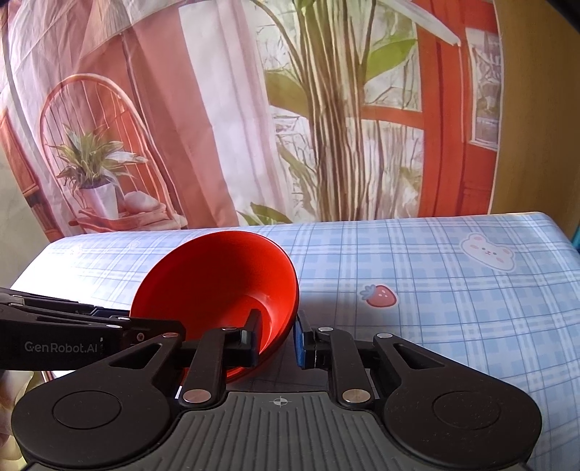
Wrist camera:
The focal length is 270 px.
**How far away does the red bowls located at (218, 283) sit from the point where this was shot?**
0.205 meters.

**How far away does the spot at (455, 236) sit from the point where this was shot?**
0.261 meters.

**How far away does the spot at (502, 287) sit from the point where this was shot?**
0.189 meters.

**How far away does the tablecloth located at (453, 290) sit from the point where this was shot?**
0.205 meters.

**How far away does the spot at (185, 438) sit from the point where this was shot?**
0.042 meters.

